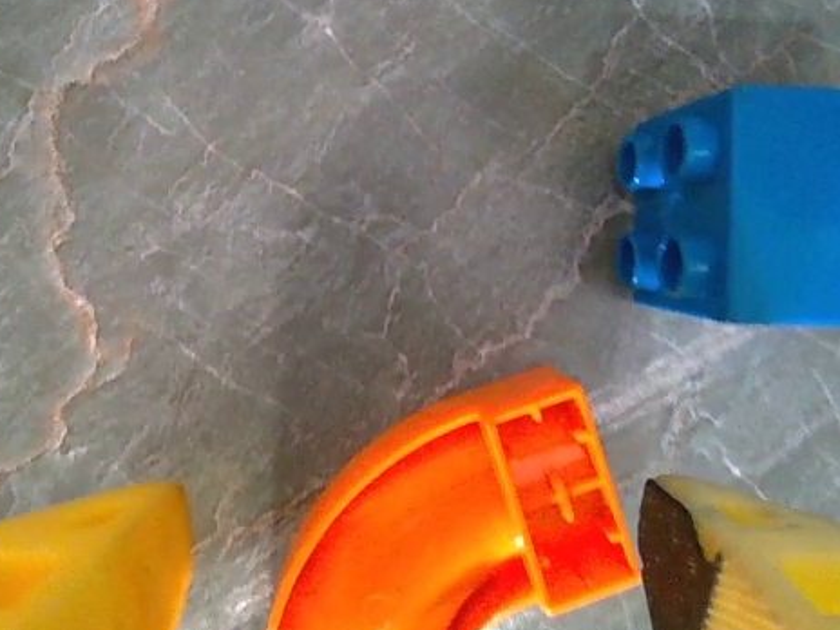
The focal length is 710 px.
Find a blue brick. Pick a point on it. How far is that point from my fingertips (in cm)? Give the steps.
Where the fingertips would meet: at (407, 516), depth ≈ 9.4 cm
Blue brick: at (795, 205), depth ≈ 9.3 cm
Forward = object depth − fingertip depth = 9.3 − 9.4 = -0.1 cm
Right of the fingertips ≈ 5.1 cm
Down from the fingertips ≈ -4.1 cm
Straight-line distance = √(forward² + right² + down²) = √((-0.1)² + 5.1² + (-4.1)²) = 6.5 cm
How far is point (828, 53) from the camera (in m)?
0.13
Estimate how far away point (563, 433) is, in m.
0.11
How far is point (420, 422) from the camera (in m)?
0.11
